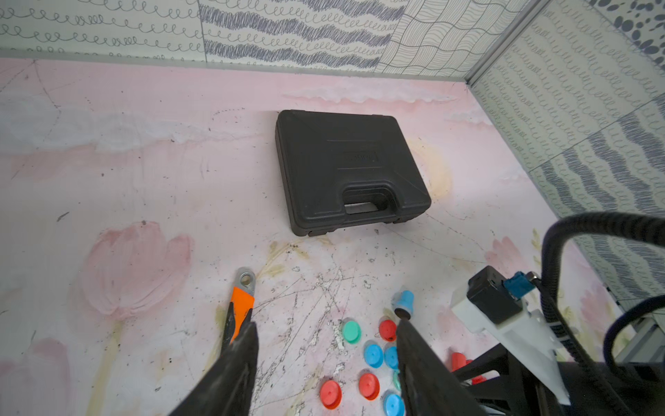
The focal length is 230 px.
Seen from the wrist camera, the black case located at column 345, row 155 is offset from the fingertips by 2.7 centimetres right.
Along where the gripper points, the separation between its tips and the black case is 29.7 centimetres.
